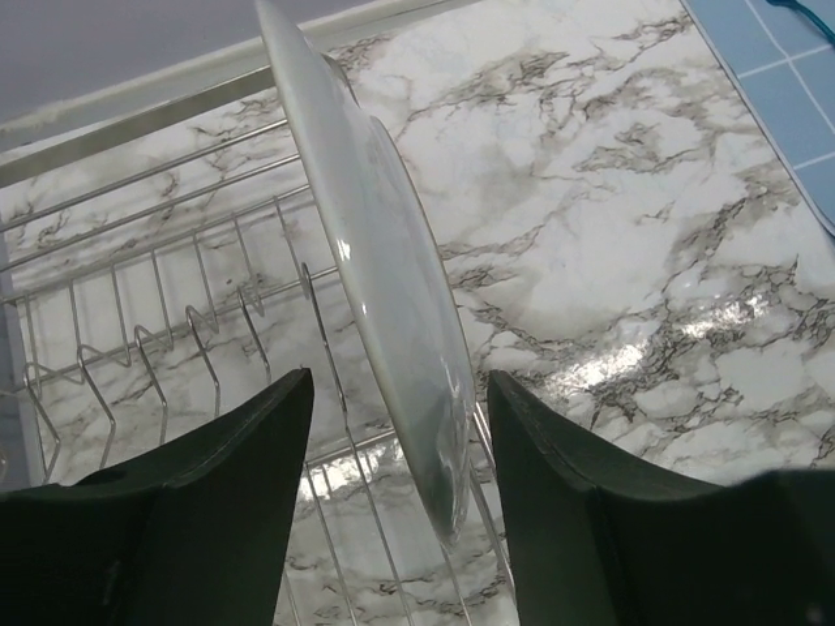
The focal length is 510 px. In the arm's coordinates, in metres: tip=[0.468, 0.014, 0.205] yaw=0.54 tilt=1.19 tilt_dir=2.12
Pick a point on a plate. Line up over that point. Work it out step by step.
Plate: pixel (379, 231)
Spot straight below the gripper: (399, 383)
Gap right in the picture ≈ -0.003 m
Gap up in the picture ≈ 0.030 m
Picture right, in the arm's axes = (cos(yaw), sin(yaw)) = (cos(0.54), sin(0.54)) = (0.858, 0.514)
Picture up, in the arm's axes = (-sin(yaw), cos(yaw)) = (-0.514, 0.858)
Move = gap right * picture right + gap up * picture up = -0.003 * (0.858, 0.514) + 0.030 * (-0.514, 0.858) = (-0.018, 0.024) m
Target = tip + move = (0.468, 0.014) + (-0.018, 0.024) = (0.450, 0.038) m
Distance to move = sqrt((-0.018)^2 + 0.024^2) = 0.030 m
Lined up before moving (within 0.02 m)? 0.030 >= 0.02, so no
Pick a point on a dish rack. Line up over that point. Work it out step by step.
Dish rack: pixel (462, 600)
Spot straight below the gripper: (399, 383)
Gap right in the picture ≈ 0.025 m
Gap up in the picture ≈ -0.092 m
Picture right, in the arm's axes = (cos(yaw), sin(yaw)) = (cos(0.54), sin(0.54)) = (0.858, 0.514)
Picture up, in the arm's axes = (-sin(yaw), cos(yaw)) = (-0.514, 0.858)
Move = gap right * picture right + gap up * picture up = 0.025 * (0.858, 0.514) + (-0.092) * (-0.514, 0.858) = (0.069, -0.066) m
Target = tip + move = (0.468, 0.014) + (0.069, -0.066) = (0.537, -0.052) m
Distance to move = sqrt(0.069^2 + (-0.066)^2) = 0.095 m
Lined up before moving (within 0.02 m)? 0.095 >= 0.02, so no
